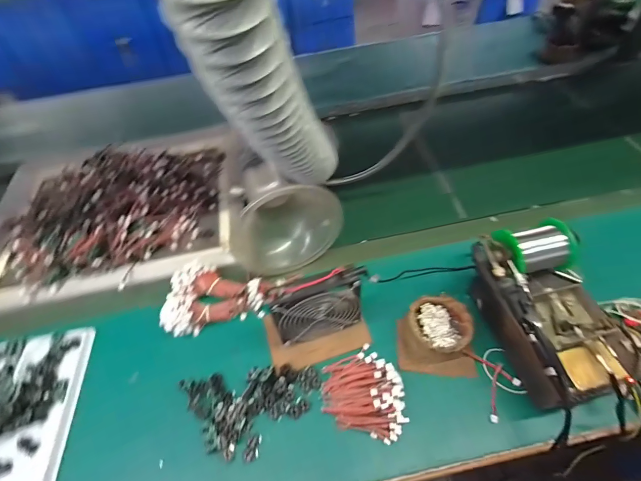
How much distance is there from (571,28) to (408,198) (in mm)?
724

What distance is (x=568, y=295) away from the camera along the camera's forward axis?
0.444m

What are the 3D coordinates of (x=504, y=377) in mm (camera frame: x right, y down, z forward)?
(244, 182, 459)

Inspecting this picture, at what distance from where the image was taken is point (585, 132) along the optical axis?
2.823 feet

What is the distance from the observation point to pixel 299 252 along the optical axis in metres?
0.550

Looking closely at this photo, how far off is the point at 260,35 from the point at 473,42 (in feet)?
4.013

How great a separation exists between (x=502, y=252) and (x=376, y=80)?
644mm

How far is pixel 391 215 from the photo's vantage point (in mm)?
943

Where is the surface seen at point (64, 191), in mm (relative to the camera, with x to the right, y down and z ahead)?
(-499, -96, 672)

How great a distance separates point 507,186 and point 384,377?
487 millimetres

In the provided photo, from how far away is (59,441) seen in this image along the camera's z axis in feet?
1.462

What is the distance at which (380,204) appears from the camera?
0.945m

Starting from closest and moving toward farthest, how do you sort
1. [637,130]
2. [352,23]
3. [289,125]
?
1. [289,125]
2. [637,130]
3. [352,23]

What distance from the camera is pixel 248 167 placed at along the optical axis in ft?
1.953

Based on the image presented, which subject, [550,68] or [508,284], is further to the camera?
[550,68]

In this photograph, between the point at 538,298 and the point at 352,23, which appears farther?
the point at 352,23

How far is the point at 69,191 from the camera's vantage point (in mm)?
677

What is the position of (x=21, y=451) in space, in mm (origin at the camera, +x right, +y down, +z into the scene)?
(-383, 271, 442)

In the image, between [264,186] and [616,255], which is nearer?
[264,186]

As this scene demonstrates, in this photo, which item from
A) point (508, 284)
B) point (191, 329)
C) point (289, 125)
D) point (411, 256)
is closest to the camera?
point (289, 125)

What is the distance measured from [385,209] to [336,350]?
51.8 centimetres

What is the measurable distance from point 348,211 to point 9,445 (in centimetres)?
79.6

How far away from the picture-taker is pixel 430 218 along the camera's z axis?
889 mm
